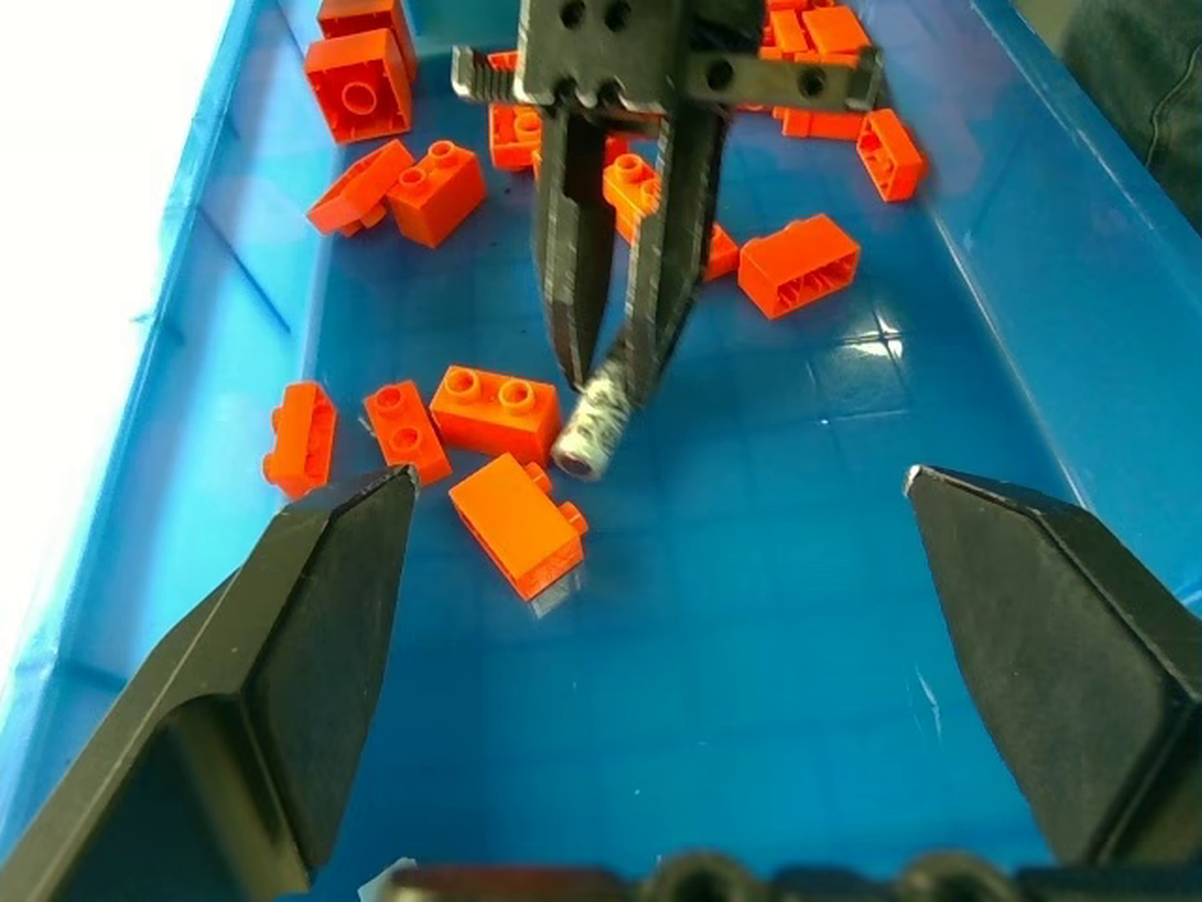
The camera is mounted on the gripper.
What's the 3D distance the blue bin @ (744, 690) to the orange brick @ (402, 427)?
That's roughly 11 cm.

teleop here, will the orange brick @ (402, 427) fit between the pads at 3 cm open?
Yes.

